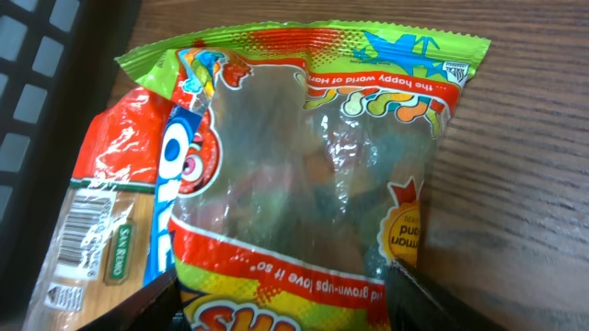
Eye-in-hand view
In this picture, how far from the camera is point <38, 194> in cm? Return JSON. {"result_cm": 22.5}
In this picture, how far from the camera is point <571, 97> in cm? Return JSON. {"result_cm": 10.5}
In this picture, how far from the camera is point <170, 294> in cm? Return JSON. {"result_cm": 7.3}
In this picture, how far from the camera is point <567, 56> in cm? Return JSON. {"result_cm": 10.8}
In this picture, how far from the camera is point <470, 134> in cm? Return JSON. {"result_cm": 11.8}
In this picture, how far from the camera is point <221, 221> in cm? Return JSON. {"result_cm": 7.9}
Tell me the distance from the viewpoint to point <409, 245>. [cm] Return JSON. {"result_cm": 9.7}
